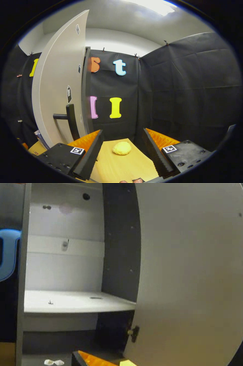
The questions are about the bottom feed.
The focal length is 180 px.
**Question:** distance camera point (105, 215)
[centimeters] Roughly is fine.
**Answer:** Approx. 79 centimeters

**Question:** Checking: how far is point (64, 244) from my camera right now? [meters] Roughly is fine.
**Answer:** Approx. 0.70 meters

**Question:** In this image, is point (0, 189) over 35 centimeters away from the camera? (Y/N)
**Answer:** Y

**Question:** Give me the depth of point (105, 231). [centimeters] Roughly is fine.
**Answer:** Approx. 79 centimeters

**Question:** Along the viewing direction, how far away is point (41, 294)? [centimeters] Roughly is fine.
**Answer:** Approx. 57 centimeters

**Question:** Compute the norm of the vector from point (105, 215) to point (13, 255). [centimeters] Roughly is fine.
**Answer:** Approx. 50 centimeters

